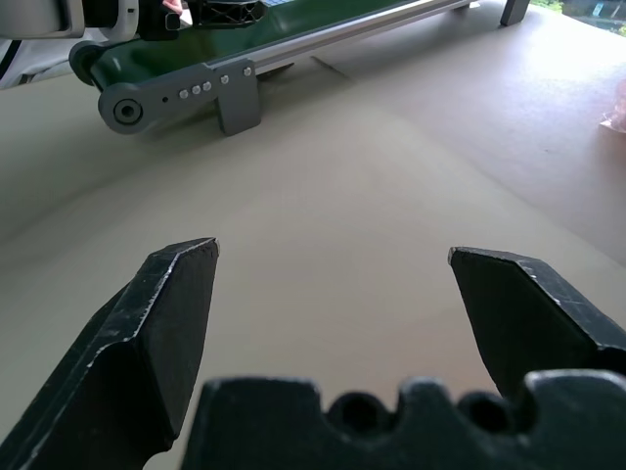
pixel (281, 62) behind pixel (445, 239) (depth) (mm): 80
pixel (549, 193) depth (mm): 301
distance from pixel (281, 62) to pixel (380, 235) (mm): 191
